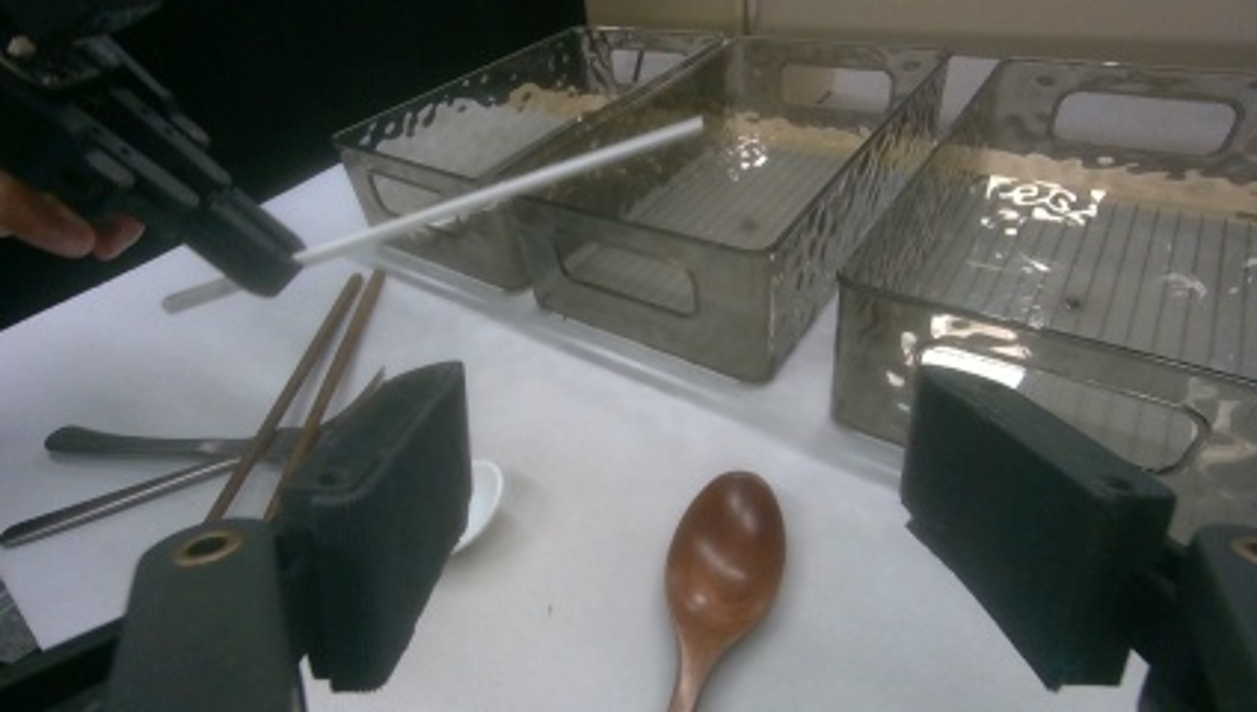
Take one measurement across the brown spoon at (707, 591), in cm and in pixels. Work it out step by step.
True span ~ 3.7 cm
Edge pixels: (668, 591), (775, 591)
Apparent span = 775 - 668 = 107 px
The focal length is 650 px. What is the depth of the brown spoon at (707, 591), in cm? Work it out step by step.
Depth = focal length * true span / apparent span = 650 * 3.7 / 107 = 22.5 cm
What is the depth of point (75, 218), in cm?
23.0
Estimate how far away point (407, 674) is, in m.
0.227
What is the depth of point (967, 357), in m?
0.225
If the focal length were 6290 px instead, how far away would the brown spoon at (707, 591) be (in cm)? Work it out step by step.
Depth = focal length * true span / apparent span = 6290 * 3.7 / 107 = 217.5 cm
